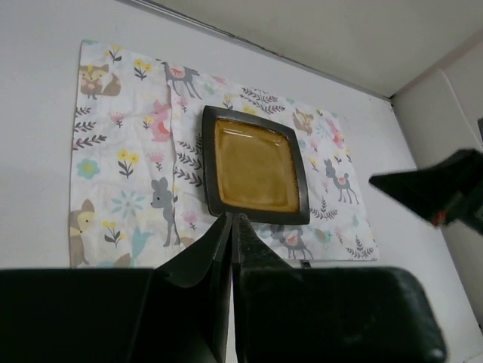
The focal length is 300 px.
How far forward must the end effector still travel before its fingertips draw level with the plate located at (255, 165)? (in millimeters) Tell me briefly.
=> Around 267 mm to go.
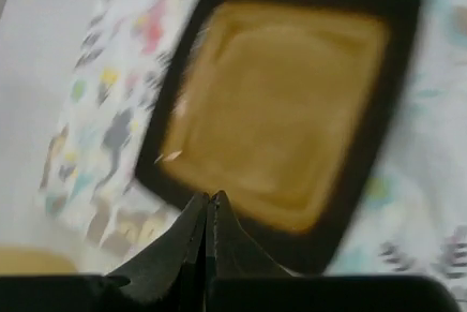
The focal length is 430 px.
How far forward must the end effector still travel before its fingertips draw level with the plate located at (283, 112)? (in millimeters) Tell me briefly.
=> Around 139 mm to go.
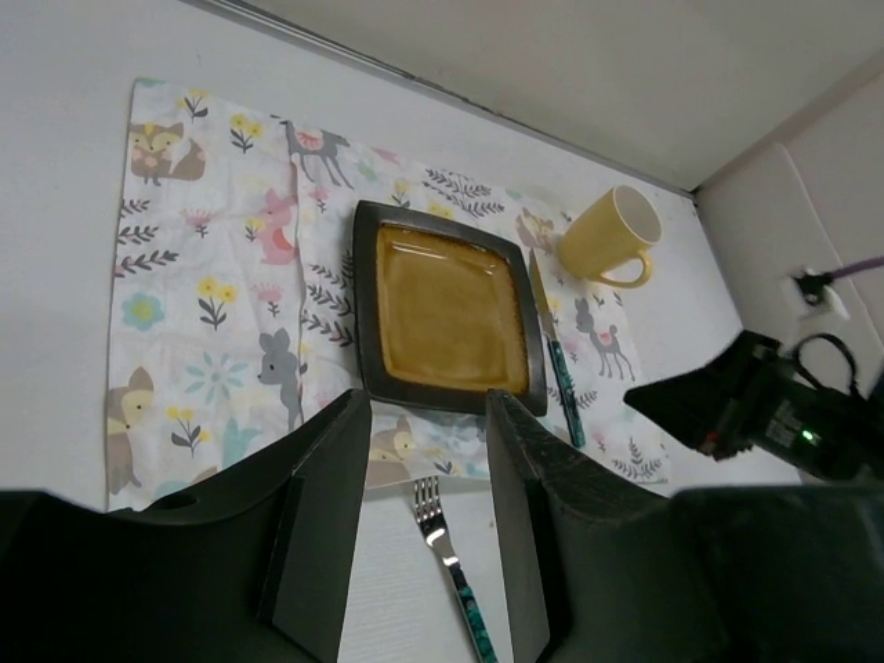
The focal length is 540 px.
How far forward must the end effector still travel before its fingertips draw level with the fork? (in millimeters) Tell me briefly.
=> Around 53 mm to go.
